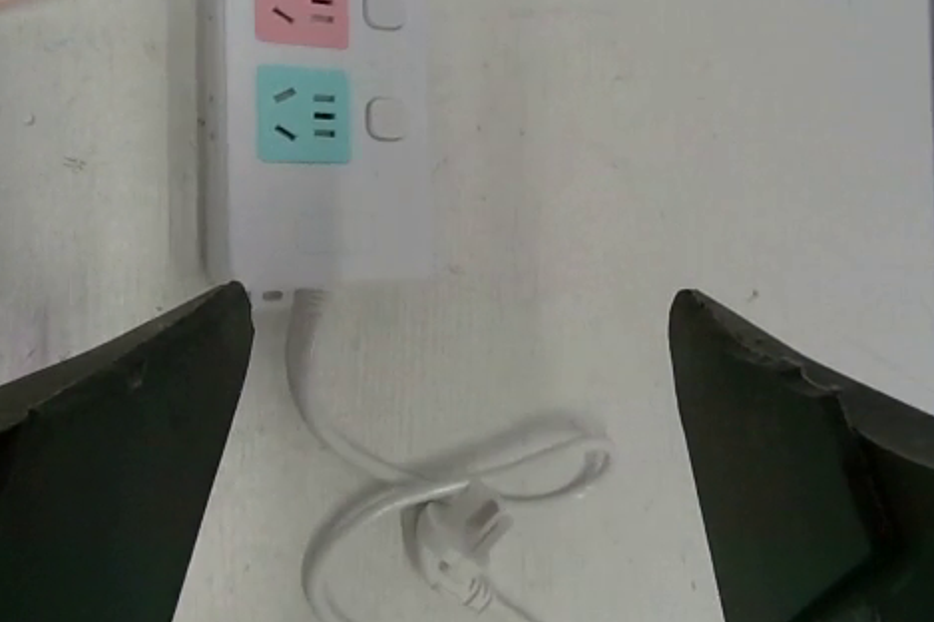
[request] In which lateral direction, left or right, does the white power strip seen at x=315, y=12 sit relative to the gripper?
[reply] Left.
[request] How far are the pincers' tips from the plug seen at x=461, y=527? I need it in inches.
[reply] Approximately 7.8 inches.
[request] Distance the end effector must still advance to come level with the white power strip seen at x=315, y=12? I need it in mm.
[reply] Approximately 152 millimetres.
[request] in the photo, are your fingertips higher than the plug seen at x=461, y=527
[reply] Yes.
